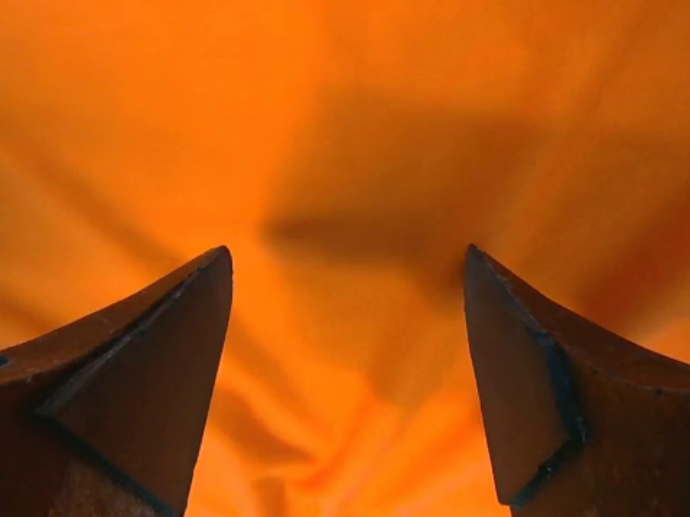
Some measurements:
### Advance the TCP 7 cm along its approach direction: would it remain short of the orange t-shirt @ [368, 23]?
No.

